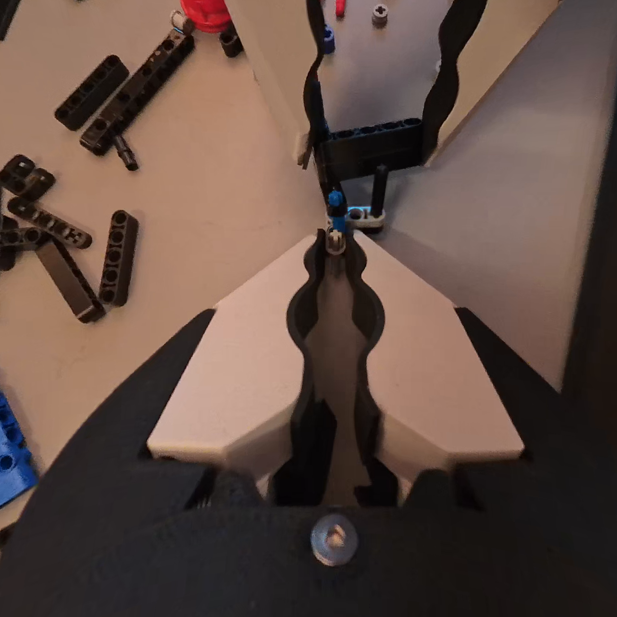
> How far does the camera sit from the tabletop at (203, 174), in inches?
6.6 inches
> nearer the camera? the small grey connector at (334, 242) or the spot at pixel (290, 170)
the small grey connector at (334, 242)
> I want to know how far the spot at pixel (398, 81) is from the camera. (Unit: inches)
6.5 inches
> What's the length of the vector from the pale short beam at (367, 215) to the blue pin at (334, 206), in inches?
0.8 inches
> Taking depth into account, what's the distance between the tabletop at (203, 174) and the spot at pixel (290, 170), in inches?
1.5 inches
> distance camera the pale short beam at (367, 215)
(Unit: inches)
5.7 inches
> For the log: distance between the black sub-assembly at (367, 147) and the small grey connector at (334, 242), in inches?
1.4 inches
